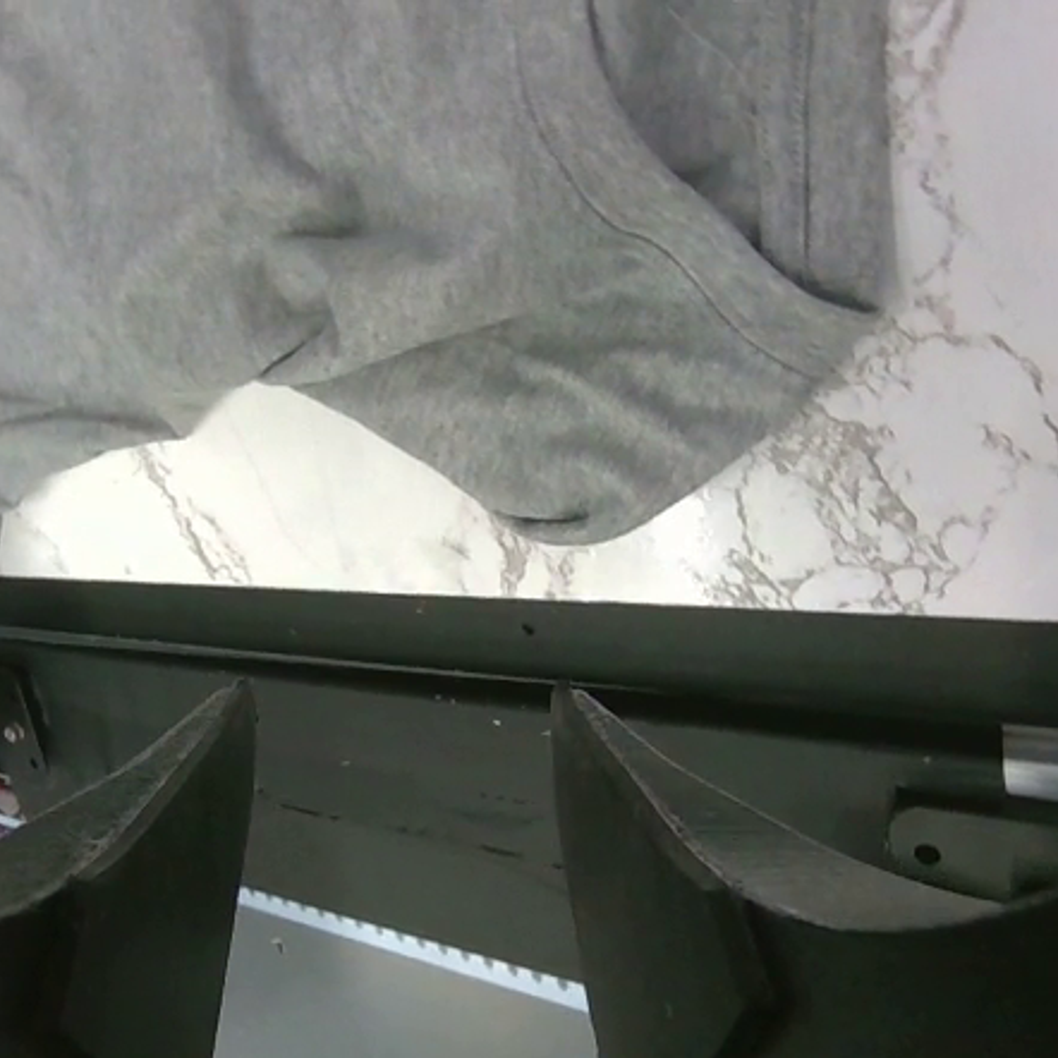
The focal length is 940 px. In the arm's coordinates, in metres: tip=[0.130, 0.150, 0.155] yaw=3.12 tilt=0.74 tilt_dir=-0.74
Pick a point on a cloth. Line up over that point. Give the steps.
Cloth: pixel (563, 240)
Going straight down, the gripper lands at: (680, 493)
Offset right in the picture ≈ -0.031 m
Offset up in the picture ≈ 0.063 m
Picture right, in the arm's axes = (cos(yaw), sin(yaw)) = (cos(3.12), sin(3.12)) = (-1.000, 0.022)
Picture up, in the arm's axes = (-sin(yaw), cos(yaw)) = (-0.022, -1.000)
Move = offset right · picture right + offset up · picture up = -0.031 · (-1.000, 0.022) + 0.063 · (-0.022, -1.000) = (0.030, -0.064) m
Goal = tip + move = (0.130, 0.150) + (0.030, -0.064) = (0.160, 0.086) m
Distance to move = √(0.030² + (-0.064)²) = 0.071 m
Lined up before moving (within 0.02 m)? 0.071 ≥ 0.02, so no
